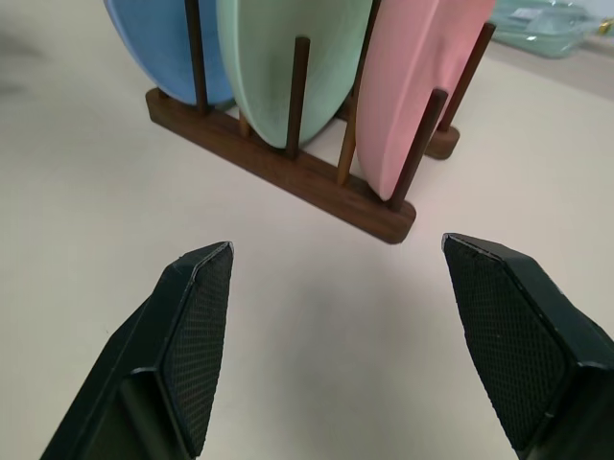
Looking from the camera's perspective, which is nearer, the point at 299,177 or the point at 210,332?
the point at 210,332

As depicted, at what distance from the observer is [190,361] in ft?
0.223

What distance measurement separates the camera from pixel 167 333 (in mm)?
62

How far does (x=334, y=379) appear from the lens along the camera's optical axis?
0.565ft

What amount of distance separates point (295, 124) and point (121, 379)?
0.642 feet

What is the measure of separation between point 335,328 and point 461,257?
0.111m

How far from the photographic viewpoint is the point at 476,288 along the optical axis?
0.275 ft

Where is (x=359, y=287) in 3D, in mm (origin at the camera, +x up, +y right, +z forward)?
(-32, 32, 213)

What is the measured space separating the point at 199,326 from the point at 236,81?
0.157 metres

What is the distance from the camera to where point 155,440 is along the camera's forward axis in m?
0.062

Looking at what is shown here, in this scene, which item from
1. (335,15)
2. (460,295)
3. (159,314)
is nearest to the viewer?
(159,314)

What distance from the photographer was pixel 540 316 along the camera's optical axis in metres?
0.064

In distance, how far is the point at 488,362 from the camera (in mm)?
78

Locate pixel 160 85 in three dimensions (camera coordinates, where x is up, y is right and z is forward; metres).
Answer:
(0.096, -0.094, 0.250)

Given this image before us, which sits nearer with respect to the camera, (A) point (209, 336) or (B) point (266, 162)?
(A) point (209, 336)

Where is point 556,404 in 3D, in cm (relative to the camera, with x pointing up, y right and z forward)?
(-2.8, 4.1, 6.1)

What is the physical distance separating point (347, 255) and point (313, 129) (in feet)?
0.354

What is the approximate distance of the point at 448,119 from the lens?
0.275m

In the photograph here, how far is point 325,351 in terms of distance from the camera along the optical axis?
182 millimetres

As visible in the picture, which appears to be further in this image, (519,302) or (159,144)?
(159,144)

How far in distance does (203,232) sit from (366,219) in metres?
0.099

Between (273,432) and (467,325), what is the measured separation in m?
0.104

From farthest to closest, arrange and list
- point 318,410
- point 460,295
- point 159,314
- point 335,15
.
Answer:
point 335,15
point 318,410
point 460,295
point 159,314
